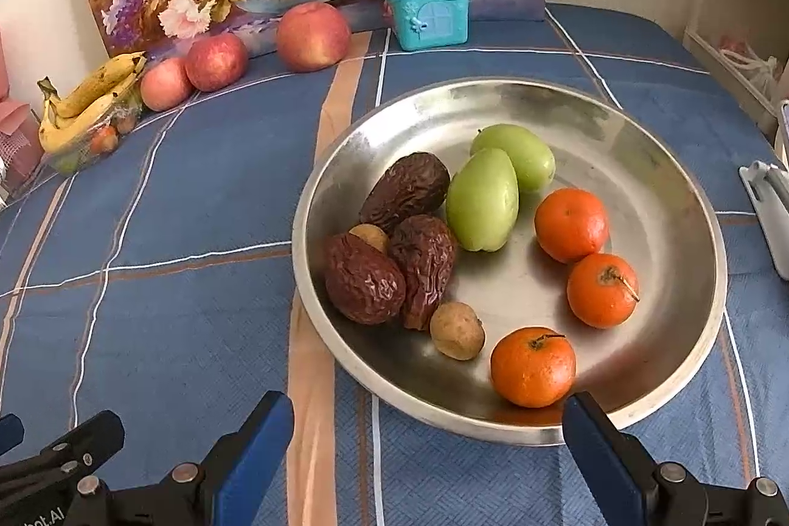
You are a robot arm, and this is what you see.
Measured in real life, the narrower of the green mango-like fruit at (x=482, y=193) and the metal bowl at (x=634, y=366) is the green mango-like fruit.
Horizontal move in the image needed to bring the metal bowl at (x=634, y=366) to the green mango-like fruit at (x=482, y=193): left.
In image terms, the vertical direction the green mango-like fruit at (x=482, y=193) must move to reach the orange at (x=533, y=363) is down.
